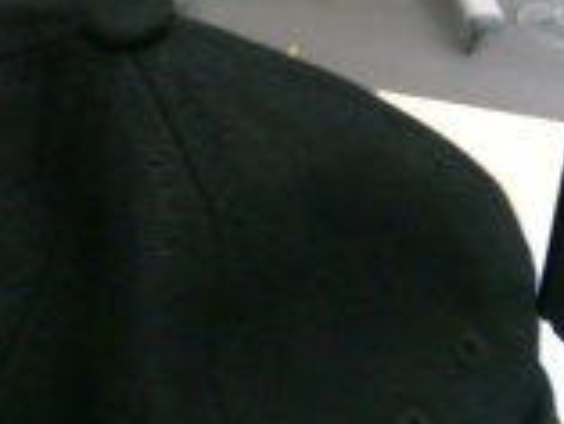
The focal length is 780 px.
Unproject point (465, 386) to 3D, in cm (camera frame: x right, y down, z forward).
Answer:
(3.5, 3.4, 17.2)

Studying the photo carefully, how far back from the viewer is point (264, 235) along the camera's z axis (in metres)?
0.14

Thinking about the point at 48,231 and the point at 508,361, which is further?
the point at 508,361

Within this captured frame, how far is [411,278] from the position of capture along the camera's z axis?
0.16m

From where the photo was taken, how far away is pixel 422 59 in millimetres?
1580

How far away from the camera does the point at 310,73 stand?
0.15 metres

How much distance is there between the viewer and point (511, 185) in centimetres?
30.7

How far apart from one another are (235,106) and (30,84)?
3.7cm

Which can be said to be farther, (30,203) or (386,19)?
(386,19)

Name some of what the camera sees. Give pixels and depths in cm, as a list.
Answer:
- black cap [149, 307]: 12.7 cm

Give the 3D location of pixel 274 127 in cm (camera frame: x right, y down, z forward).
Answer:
(-0.2, -1.5, 14.1)

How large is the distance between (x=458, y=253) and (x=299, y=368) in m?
0.04

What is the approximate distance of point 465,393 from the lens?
0.564 ft

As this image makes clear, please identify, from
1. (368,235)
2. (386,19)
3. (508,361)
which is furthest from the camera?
(386,19)

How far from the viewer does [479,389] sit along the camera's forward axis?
6.87 inches

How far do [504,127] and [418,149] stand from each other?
0.625 feet

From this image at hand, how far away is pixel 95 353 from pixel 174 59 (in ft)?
0.17

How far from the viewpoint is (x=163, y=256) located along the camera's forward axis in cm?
12.8
